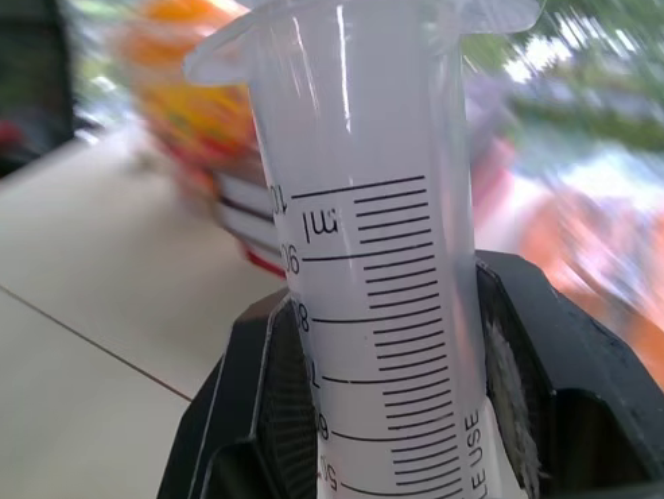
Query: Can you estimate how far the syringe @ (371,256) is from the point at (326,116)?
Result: 0.8 in.
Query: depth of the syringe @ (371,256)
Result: 3.1 in.
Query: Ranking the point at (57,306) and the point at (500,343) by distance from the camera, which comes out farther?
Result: The point at (57,306).
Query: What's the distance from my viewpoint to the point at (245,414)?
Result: 2.5 in.
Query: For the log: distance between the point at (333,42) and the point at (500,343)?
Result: 2.0 in.
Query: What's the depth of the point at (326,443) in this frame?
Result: 3.5 in.
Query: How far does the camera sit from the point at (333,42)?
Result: 3.0 in.
